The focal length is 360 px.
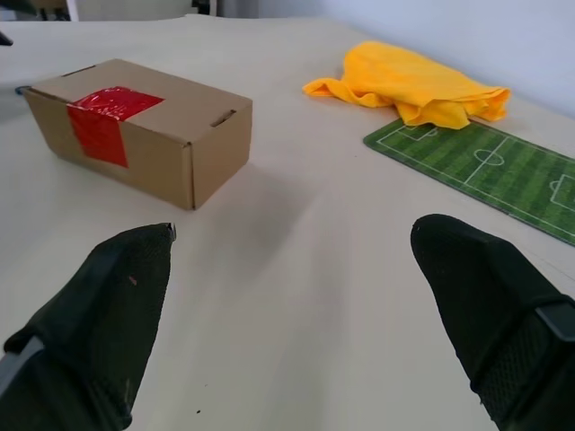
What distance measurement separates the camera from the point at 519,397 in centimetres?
6.3

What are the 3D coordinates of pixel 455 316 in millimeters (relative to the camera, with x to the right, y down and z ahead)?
(40, 24, 81)

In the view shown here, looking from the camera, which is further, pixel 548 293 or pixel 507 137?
pixel 507 137

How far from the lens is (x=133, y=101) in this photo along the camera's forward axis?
26.6cm

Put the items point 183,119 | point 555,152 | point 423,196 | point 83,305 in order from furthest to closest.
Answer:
point 555,152
point 423,196
point 183,119
point 83,305

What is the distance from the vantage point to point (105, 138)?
26.2 cm

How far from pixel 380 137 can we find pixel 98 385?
408mm

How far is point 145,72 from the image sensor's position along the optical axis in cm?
31.4

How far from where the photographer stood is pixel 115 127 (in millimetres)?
250

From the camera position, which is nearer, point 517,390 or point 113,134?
point 517,390

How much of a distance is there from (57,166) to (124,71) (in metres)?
0.102

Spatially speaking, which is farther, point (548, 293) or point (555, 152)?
point (555, 152)

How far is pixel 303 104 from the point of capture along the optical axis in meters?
0.479

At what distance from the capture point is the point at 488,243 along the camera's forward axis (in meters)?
0.073

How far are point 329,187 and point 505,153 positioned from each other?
0.844 feet

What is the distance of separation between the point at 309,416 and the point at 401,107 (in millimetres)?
408

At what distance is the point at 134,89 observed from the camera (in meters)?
0.283

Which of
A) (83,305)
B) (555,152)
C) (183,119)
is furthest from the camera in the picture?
(555,152)

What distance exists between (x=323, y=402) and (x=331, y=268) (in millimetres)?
92

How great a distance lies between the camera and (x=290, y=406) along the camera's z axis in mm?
169

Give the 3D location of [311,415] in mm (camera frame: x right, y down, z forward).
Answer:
(14, 96, 167)

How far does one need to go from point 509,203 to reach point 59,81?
0.415 meters

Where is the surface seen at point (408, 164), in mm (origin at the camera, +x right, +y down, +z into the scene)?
(136, -52, 380)
